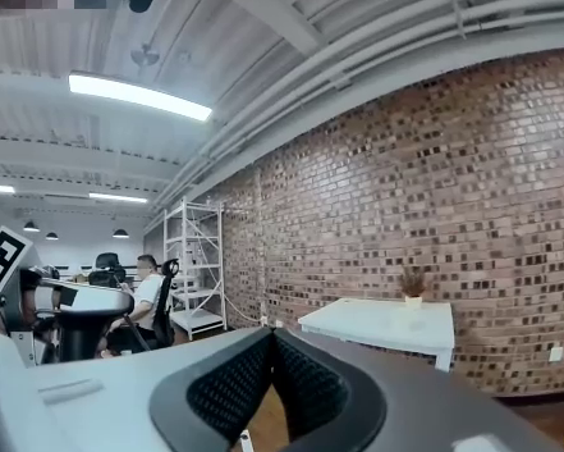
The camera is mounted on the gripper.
Say how far point (234, 296) is from point (267, 226).
(A) 1.2 m
(B) 0.6 m
(A)
What distance separates point (308, 315) from the camera?
(A) 0.3 m
(B) 0.6 m
(C) 1.1 m
(C)
So which is further, point (179, 151) or point (308, 270)?
(A) point (179, 151)
(B) point (308, 270)
(A)
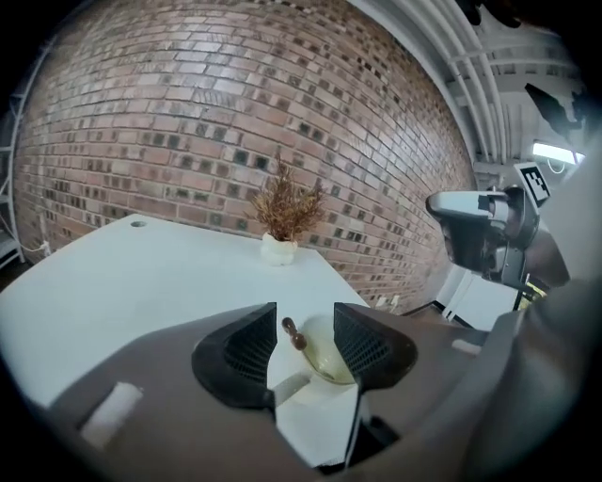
Say how far point (254, 126) is from point (343, 184).
(A) 0.4 m
(B) 1.3 m
(C) 2.3 m
(D) 0.8 m
(A)
What distance separates point (254, 126) from the camera?
(A) 0.4 m
(B) 0.2 m
(A)
So which is further, point (249, 238) or point (411, 164)?
(A) point (411, 164)
(B) point (249, 238)
(A)
